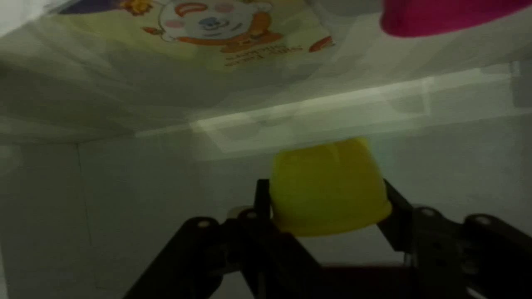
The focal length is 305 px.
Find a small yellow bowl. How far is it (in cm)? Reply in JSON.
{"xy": [326, 181], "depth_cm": 13.1}
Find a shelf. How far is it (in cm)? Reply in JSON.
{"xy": [124, 89], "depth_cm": 29.7}
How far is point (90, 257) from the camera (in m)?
0.768
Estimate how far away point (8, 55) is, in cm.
18.1
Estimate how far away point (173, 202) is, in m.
0.639
